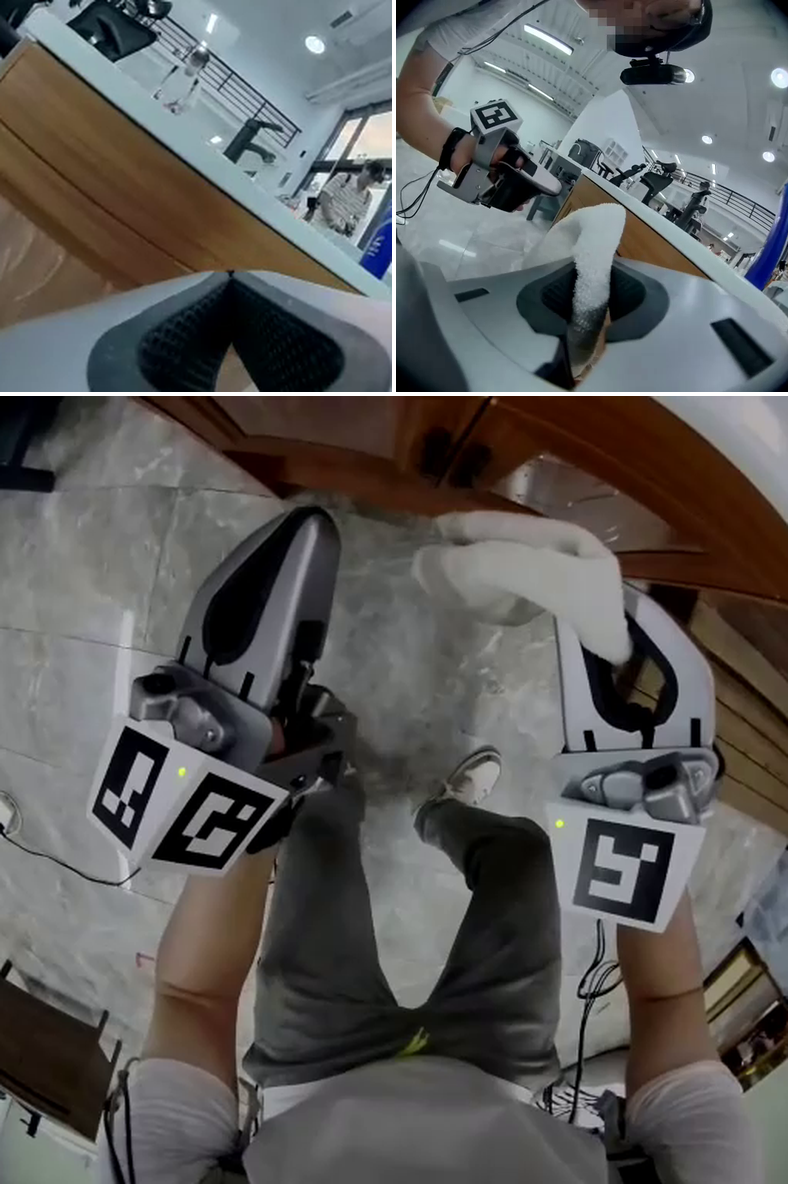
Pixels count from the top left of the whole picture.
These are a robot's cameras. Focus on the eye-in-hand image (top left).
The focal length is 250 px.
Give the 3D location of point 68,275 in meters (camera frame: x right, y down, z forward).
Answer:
(-0.117, 0.075, 0.225)

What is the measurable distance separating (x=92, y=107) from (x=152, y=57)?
259.69 inches

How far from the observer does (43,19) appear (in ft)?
0.604

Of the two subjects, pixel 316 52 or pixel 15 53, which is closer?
pixel 15 53

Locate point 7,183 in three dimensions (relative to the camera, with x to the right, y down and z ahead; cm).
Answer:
(-16.7, -0.5, 20.1)

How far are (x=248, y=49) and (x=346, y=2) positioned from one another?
2.899 meters

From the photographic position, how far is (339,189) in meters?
2.308

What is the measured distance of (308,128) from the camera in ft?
20.022

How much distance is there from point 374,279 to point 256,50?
692.2 centimetres

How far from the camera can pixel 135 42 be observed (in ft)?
4.416

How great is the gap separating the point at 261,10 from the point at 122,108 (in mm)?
6343

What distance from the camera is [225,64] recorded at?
5997 mm

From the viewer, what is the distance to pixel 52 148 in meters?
0.202

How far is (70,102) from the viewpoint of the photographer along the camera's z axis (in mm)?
199

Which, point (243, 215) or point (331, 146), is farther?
point (331, 146)

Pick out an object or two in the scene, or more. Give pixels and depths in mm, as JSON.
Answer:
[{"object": "wooden cabinet", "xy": [12, 226], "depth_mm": 210}]

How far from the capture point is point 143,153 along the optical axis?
0.215 metres

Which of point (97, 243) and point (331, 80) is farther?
point (331, 80)
